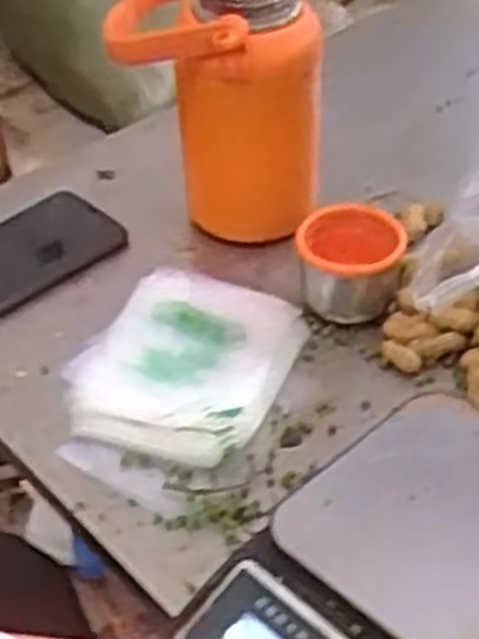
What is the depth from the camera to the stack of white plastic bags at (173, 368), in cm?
64.6
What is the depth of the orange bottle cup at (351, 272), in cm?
67.8
